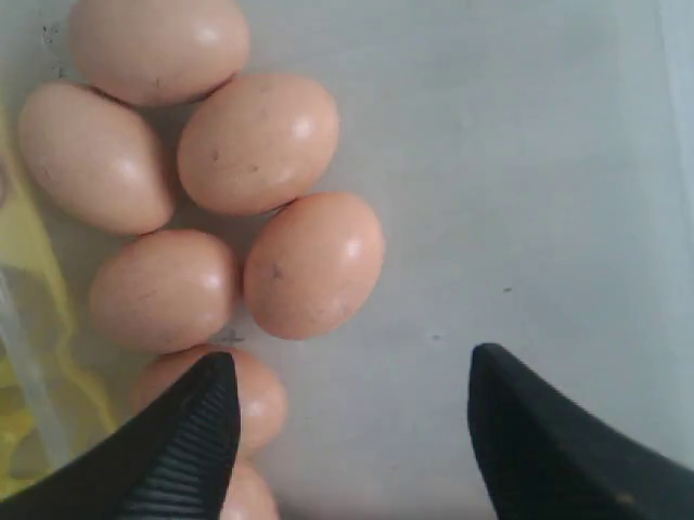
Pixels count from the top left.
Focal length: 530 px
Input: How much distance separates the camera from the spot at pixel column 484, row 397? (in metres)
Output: 0.107
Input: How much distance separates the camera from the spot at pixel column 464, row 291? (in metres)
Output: 0.210
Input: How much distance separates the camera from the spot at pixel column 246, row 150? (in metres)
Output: 0.164
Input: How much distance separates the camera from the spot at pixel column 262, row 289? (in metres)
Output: 0.173
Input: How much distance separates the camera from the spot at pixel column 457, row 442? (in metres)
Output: 0.222
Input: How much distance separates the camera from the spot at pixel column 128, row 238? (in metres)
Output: 0.216
